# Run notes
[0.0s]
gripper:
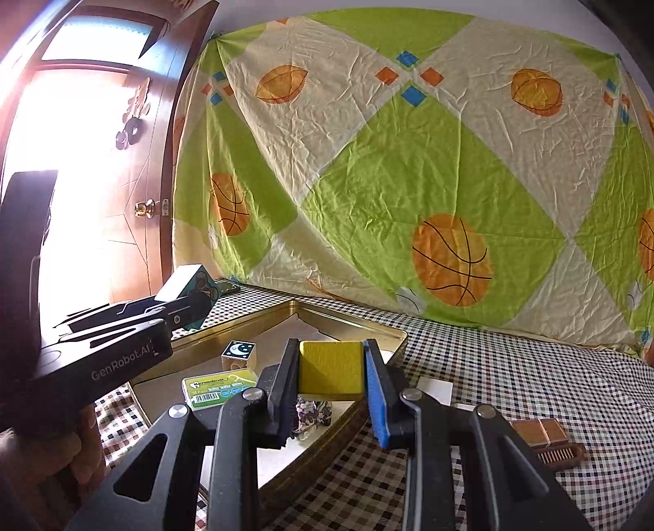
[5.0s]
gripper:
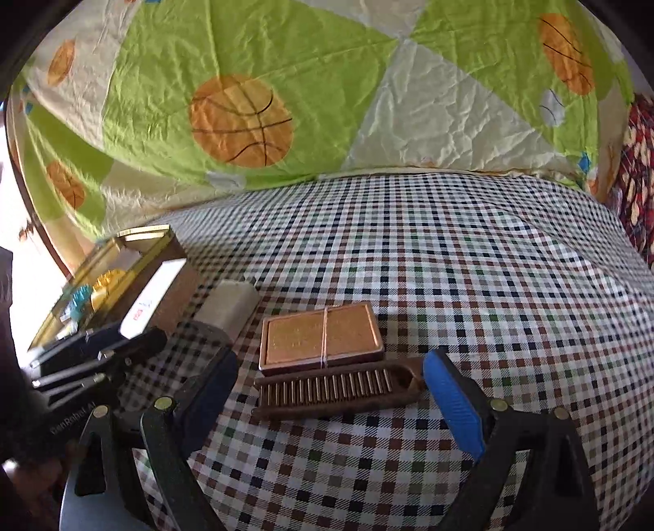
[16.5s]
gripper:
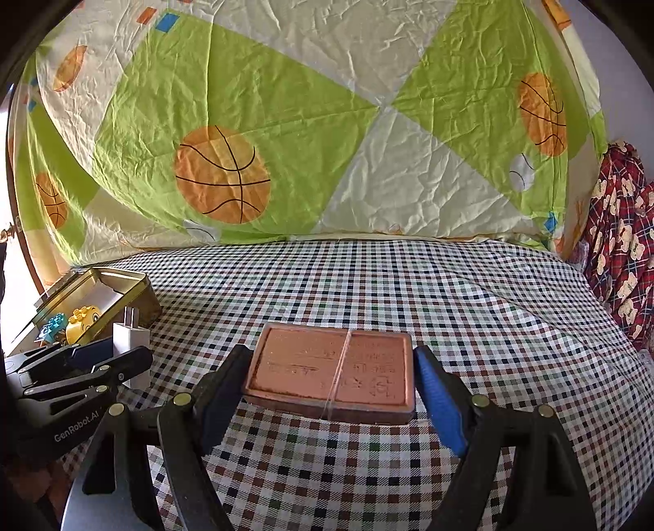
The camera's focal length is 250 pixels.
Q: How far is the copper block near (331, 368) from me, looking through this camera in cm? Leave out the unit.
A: 10.1
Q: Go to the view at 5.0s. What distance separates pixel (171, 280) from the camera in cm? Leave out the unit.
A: 16.0
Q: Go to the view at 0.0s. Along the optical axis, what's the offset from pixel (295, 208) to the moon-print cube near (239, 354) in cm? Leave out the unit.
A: -26.8
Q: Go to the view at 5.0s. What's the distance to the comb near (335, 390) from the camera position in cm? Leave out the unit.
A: 12.5
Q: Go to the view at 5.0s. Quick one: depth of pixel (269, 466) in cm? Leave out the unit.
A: 10.7
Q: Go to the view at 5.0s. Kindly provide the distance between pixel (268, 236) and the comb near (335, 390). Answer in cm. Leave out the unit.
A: 20.4
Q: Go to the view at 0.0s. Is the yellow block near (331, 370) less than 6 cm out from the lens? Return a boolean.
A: False
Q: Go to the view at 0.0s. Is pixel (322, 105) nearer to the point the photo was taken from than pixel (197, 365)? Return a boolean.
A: False
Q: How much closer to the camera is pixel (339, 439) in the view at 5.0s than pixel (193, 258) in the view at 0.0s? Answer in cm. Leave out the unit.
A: 55.6
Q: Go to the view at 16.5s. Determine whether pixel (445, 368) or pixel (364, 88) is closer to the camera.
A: pixel (445, 368)
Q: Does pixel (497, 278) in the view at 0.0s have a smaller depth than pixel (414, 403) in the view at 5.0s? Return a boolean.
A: False
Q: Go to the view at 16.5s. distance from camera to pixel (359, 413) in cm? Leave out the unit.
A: 8.7
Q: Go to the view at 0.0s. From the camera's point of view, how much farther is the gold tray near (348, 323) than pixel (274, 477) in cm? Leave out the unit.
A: 26.2
